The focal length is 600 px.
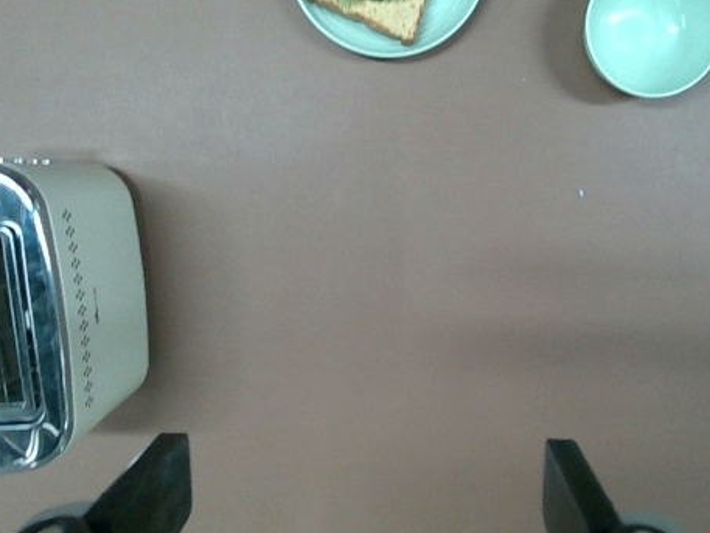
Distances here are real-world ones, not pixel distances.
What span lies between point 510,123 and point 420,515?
44.2 cm

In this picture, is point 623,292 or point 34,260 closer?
point 34,260

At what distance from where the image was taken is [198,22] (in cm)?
61.7

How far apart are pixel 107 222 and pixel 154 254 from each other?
88mm

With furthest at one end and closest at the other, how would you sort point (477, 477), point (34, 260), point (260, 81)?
point (477, 477) → point (260, 81) → point (34, 260)

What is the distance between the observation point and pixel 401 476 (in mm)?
676

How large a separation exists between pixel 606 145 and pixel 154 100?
472mm

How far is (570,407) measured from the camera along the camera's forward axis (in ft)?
2.133

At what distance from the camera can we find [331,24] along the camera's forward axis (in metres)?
0.597

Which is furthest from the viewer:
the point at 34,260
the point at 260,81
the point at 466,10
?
the point at 260,81

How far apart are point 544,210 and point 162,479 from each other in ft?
1.796

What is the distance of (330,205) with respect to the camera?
25.02 inches

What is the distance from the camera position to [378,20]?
0.581 metres

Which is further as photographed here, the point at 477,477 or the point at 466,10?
the point at 477,477

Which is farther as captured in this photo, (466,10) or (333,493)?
(333,493)

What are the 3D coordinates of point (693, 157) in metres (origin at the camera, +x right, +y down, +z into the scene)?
(0.356, -0.114, 0.600)

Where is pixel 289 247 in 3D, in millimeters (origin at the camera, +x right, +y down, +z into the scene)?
(-68, -20, 645)

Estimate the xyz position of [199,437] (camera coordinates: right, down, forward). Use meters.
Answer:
(-0.170, 0.188, 0.686)

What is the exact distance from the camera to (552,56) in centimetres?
59.6

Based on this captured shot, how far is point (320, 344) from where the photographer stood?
659mm

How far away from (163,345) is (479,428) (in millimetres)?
355

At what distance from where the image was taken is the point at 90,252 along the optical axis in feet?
1.767

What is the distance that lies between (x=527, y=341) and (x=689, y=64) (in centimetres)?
32.4
